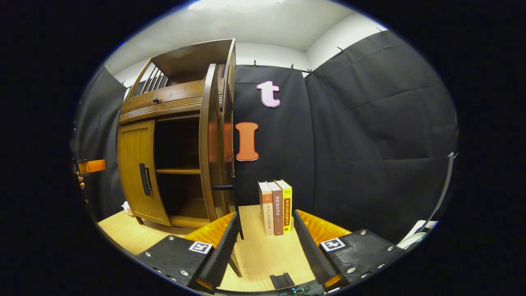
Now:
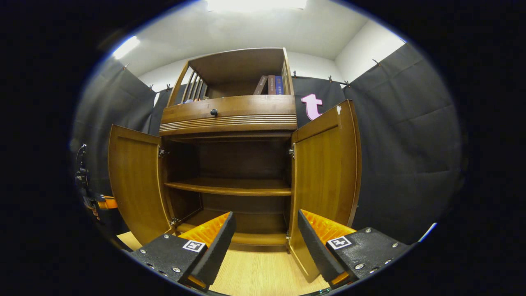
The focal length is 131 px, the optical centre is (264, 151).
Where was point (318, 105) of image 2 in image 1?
[274, 91]
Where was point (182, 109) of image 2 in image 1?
[136, 100]
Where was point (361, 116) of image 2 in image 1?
[320, 101]
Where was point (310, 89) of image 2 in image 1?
[267, 77]
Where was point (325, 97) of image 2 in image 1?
[284, 84]
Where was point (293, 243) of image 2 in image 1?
hidden
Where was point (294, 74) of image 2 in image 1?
[254, 63]
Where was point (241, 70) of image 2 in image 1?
[196, 61]
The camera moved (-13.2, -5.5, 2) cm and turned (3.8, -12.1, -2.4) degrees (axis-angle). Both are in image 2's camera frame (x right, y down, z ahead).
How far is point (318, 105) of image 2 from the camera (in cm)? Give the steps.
In image 1: (274, 91)
Lens distortion: too large to triangulate
Estimated depth: about 98.0 cm
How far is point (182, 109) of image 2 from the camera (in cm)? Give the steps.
In image 1: (136, 100)
Lens distortion: too large to triangulate
Estimated depth: about 36.2 cm
